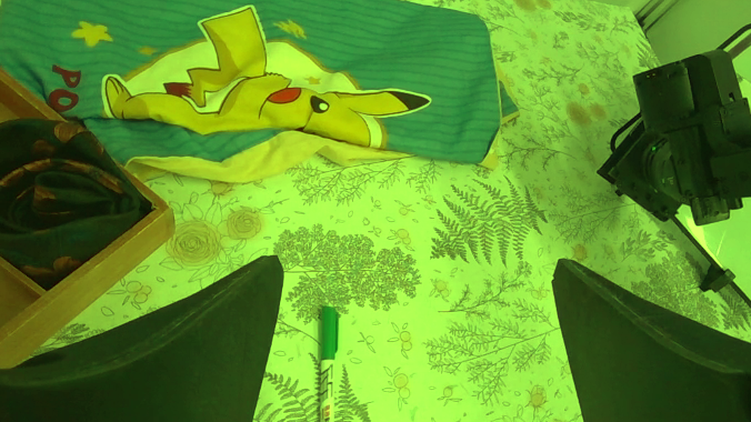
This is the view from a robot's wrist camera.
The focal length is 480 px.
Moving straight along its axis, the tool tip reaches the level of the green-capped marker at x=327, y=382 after 4.9 centimeters.
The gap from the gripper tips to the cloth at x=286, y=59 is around 38.1 centimeters.
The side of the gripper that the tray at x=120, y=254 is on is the left.
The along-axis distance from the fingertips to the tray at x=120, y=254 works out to 9.5 centimeters.
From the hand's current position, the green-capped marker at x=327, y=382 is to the left.
